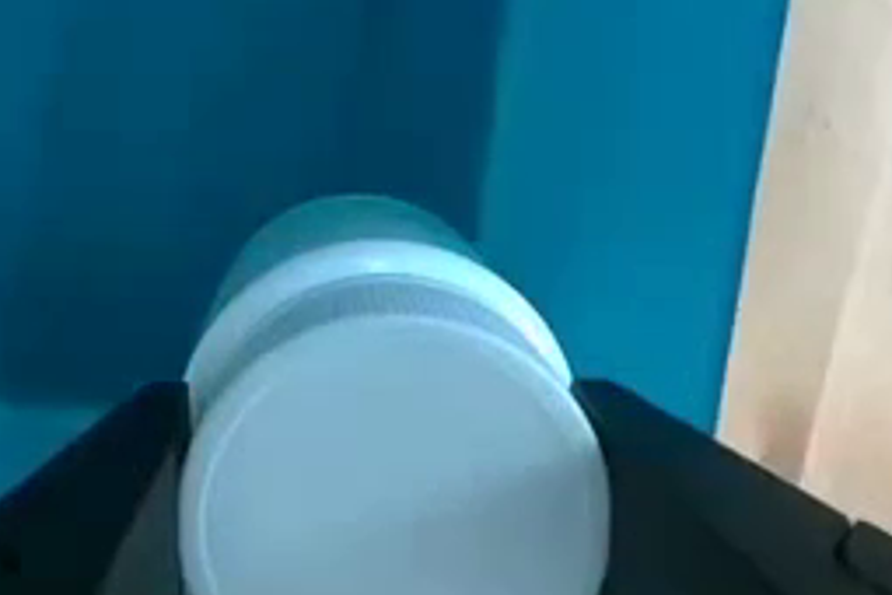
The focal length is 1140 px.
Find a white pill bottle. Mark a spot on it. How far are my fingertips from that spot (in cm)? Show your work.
Where the fingertips would meet: at (405, 447), depth ≈ 10.9 cm
White pill bottle: at (400, 512), depth ≈ 9.3 cm
Forward = object depth - fingertip depth = 9.3 - 10.9 = -1.6 cm
Right of the fingertips ≈ -0.2 cm
Down from the fingertips ≈ 0.3 cm
Distance = sqrt(forward^2 + right^2 + down^2) = sqrt((-1.6)^2 + (-0.2)^2 + 0.3^2) = 1.6 cm
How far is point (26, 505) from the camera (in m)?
0.08
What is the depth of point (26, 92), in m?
0.17
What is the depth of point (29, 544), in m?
0.07
